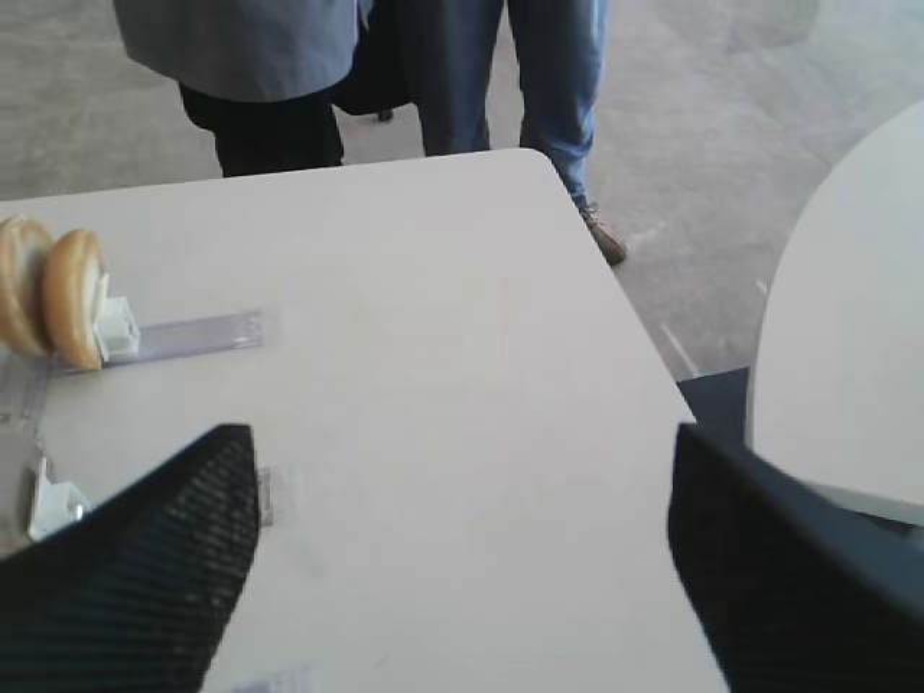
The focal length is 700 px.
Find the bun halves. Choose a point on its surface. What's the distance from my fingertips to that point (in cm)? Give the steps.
Where the fingertips would meet: pixel (463, 468), depth ≈ 12.2 cm
Bun halves: pixel (51, 298), depth ≈ 45.2 cm
Ahead = object depth - fingertip depth = 45.2 - 12.2 = 33.0 cm
Right of the fingertips ≈ -26.3 cm
Down from the fingertips ≈ -4.1 cm
Distance = sqrt(ahead^2 + right^2 + down^2) = sqrt(33.0^2 + (-26.3)^2 + (-4.1)^2) = 42.4 cm
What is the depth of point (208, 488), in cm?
10.0
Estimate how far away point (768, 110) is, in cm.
267.4
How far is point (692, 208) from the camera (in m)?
2.222
